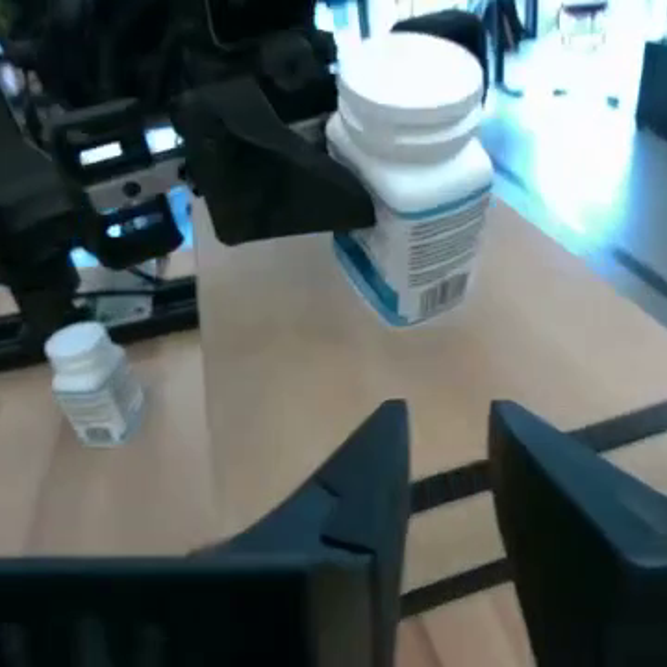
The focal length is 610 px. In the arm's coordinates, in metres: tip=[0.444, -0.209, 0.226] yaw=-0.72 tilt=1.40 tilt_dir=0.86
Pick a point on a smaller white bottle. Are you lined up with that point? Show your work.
Smaller white bottle: at (97, 388)
Spot straight below the gripper: below the image
Offset right in the image ≈ -0.229 m
Offset up in the image ≈ 0.250 m
Image right, in the arm's axes = (cos(yaw), sin(yaw)) = (cos(-0.72), sin(-0.72)) = (0.752, -0.659)
Image up, in the arm's axes = (-sin(yaw), cos(yaw)) = (0.659, 0.752)
Move = offset right × image right + offset up × image up = -0.229 × (0.752, -0.659) + 0.250 × (0.659, 0.752) = (-0.007, 0.339) m
New position = tip + move = (0.444, -0.209) + (-0.007, 0.339) = (0.437, 0.130) m
Distance to move = √((-0.007)² + 0.339²) = 0.339 m
Lined up (within 0.02 m)? 0.339 ≥ 0.02, so no
